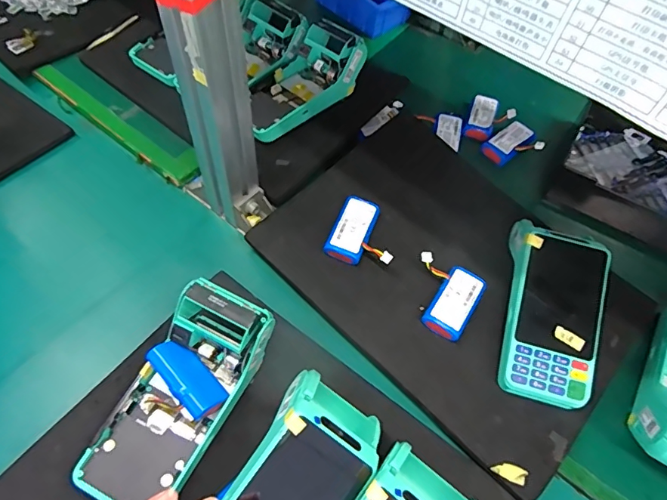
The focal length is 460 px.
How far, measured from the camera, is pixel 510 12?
204 mm

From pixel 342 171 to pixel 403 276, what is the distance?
0.453 ft

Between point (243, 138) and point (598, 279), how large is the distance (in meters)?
0.347

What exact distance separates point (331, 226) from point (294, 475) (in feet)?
0.776

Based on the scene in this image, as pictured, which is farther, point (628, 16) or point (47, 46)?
point (47, 46)

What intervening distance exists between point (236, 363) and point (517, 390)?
9.42 inches

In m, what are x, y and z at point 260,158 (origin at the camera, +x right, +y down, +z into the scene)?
(-0.081, -0.103, 0.516)

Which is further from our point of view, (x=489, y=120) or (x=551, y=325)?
(x=489, y=120)

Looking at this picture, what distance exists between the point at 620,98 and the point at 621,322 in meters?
0.325

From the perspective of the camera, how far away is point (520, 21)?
8.04 inches

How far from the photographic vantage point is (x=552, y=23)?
0.645 feet

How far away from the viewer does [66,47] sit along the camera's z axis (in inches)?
24.04

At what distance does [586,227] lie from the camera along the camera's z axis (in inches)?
20.94

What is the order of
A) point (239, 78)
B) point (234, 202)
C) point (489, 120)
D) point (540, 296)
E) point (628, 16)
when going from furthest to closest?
point (489, 120)
point (234, 202)
point (540, 296)
point (239, 78)
point (628, 16)

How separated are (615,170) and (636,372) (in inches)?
9.65

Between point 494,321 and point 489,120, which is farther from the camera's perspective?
point 489,120

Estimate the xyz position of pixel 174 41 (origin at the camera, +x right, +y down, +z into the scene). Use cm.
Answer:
(-11.4, -15.1, 33.4)

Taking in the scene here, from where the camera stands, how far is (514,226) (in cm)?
46.8

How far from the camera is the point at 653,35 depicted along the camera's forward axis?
0.580ft

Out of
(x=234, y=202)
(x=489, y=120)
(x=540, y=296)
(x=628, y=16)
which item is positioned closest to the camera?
(x=628, y=16)

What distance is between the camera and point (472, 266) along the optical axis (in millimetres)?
467

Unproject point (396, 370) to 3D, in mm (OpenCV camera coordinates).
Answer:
(60, 113, 430)

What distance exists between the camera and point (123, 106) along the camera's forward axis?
1.870 ft
